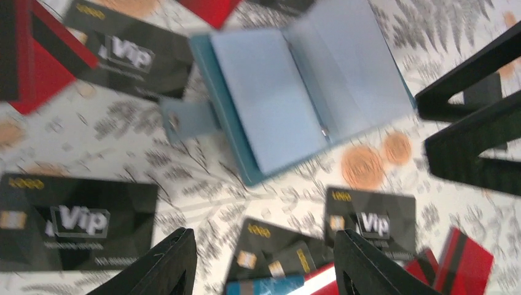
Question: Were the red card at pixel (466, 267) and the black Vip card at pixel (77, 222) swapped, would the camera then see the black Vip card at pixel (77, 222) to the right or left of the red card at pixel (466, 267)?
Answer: right

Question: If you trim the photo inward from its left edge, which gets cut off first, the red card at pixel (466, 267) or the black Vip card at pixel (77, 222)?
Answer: the black Vip card

